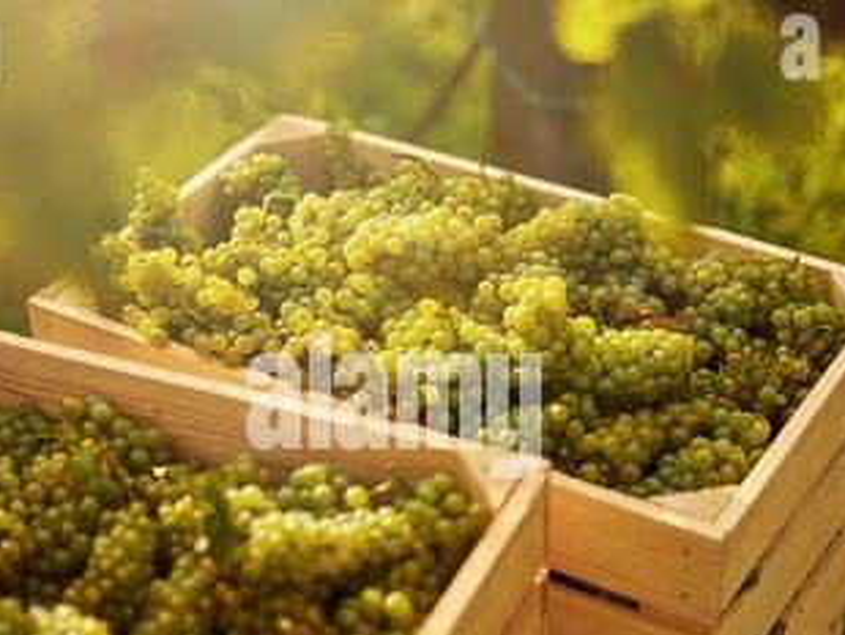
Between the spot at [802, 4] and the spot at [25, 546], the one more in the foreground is the spot at [802, 4].
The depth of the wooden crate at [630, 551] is 1.4 m.
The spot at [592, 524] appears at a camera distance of 1.4 m.
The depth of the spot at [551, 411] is 1.4 m.
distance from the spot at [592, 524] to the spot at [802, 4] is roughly 0.4 m
